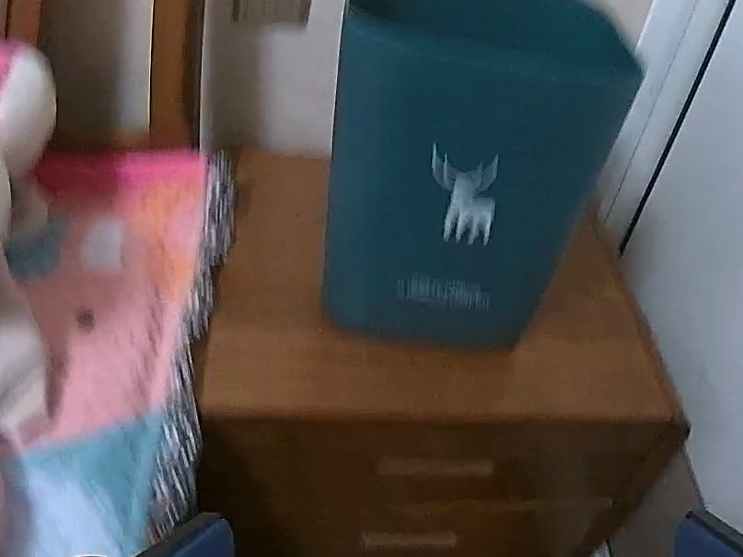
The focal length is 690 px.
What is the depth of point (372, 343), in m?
0.618
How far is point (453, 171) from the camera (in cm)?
46.7
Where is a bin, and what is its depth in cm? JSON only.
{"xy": [481, 91], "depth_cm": 41.8}
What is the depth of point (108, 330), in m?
0.544
